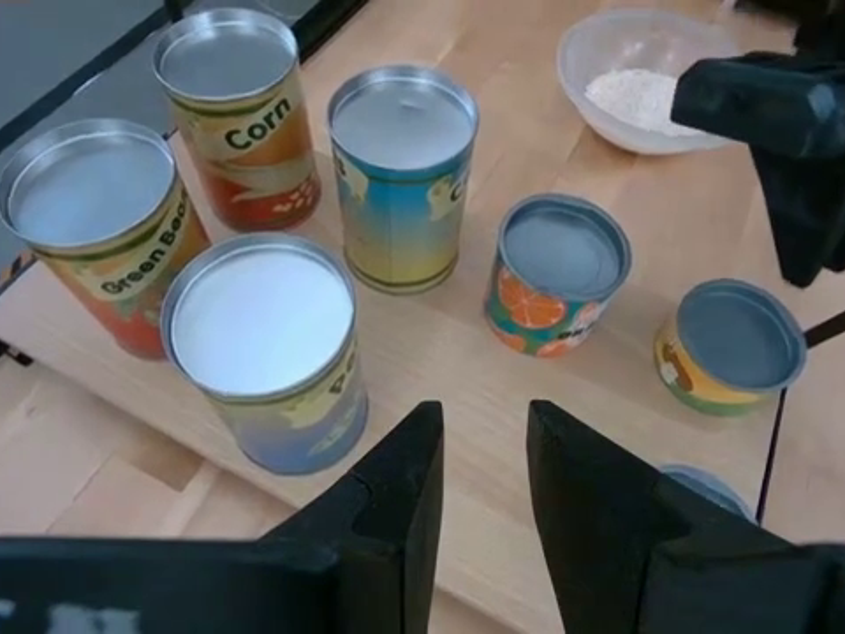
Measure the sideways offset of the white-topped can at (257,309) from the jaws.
Left 7.2 centimetres
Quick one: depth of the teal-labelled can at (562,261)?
28.2 centimetres
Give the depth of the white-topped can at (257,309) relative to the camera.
20.5 centimetres
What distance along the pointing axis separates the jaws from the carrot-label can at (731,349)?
17.1 centimetres
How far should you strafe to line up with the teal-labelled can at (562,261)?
Right 5.5 centimetres
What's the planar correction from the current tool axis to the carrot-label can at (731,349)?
Right 14.3 centimetres, down 5.6 centimetres
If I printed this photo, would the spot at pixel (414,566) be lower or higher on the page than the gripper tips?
Lower
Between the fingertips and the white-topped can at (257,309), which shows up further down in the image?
The fingertips
